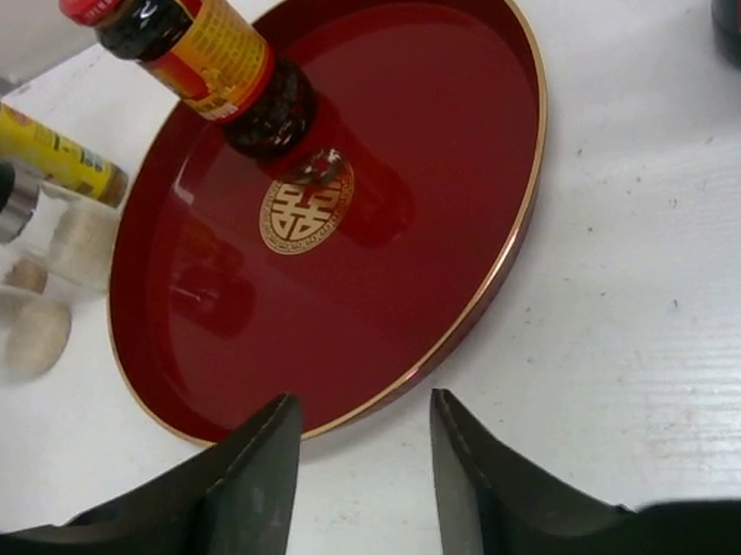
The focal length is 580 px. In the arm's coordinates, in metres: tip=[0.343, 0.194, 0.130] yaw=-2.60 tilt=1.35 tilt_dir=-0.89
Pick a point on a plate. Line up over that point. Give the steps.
Plate: pixel (259, 286)
Spot straight below the gripper: (509, 471)
Error right in the image ~ -0.137 m
Error up in the image ~ 0.121 m
Image right, in the arm's axes = (cos(yaw), sin(yaw)) = (cos(-2.60), sin(-2.60)) = (-0.857, -0.516)
Image up, in the arm's axes = (-sin(yaw), cos(yaw)) = (0.516, -0.857)
Move = error right * image right + error up * image up = -0.137 * (-0.857, -0.516) + 0.121 * (0.516, -0.857) = (0.180, -0.033) m
New position = tip + move = (0.343, 0.194) + (0.180, -0.033) = (0.523, 0.161) m
Distance to move = sqrt(0.180**2 + (-0.033)**2) = 0.183 m
Lined up before moving (within 0.02 m)? 0.183 >= 0.02, so no
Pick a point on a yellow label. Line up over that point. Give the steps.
Yellow label: pixel (19, 138)
Spot straight below the gripper: (509, 471)
Error right in the image ~ -0.294 m
Error up in the image ~ 0.246 m
Image right, in the arm's axes = (cos(yaw), sin(yaw)) = (cos(-2.60), sin(-2.60)) = (-0.857, -0.516)
Image up, in the arm's axes = (-sin(yaw), cos(yaw)) = (0.516, -0.857)
Move = error right * image right + error up * image up = -0.294 * (-0.857, -0.516) + 0.246 * (0.516, -0.857) = (0.379, -0.059) m
New position = tip + move = (0.343, 0.194) + (0.379, -0.059) = (0.722, 0.135) m
Distance to move = sqrt(0.379**2 + (-0.059)**2) = 0.384 m
Lined up before moving (within 0.02 m)? 0.384 >= 0.02, so no
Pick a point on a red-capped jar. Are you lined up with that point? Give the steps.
Red-capped jar: pixel (168, 24)
Spot straight below the gripper: (509, 471)
Error right in the image ~ -0.107 m
Error up in the image ~ 0.209 m
Image right, in the arm's axes = (cos(yaw), sin(yaw)) = (cos(-2.60), sin(-2.60)) = (-0.857, -0.516)
Image up, in the arm's axes = (-sin(yaw), cos(yaw)) = (0.516, -0.857)
Move = error right * image right + error up * image up = -0.107 * (-0.857, -0.516) + 0.209 * (0.516, -0.857) = (0.200, -0.124) m
New position = tip + move = (0.343, 0.194) + (0.200, -0.124) = (0.543, 0.070) m
Distance to move = sqrt(0.200**2 + (-0.124)**2) = 0.235 m
Lined up (within 0.02 m)? 0.235 >= 0.02, so no
